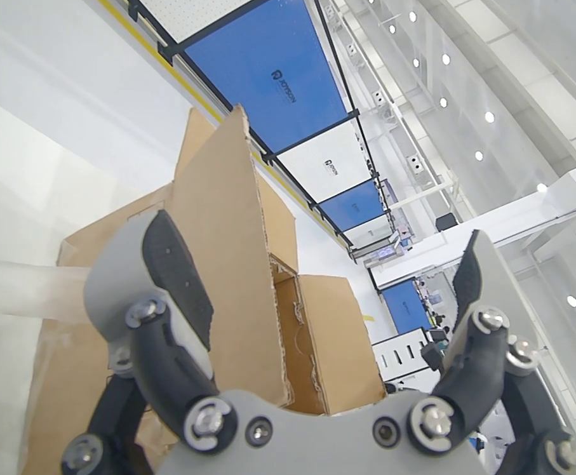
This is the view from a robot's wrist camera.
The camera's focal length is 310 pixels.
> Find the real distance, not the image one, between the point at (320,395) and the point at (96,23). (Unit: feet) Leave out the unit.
6.8
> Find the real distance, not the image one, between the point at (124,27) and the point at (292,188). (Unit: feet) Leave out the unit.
7.9
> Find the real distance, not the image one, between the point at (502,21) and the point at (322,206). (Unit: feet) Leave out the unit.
21.6
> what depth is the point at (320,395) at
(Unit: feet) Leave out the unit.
1.5
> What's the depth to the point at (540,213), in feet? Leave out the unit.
18.6
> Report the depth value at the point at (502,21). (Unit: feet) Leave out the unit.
19.8
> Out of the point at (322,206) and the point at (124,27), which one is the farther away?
point at (322,206)
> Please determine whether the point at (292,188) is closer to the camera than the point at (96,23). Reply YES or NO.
NO
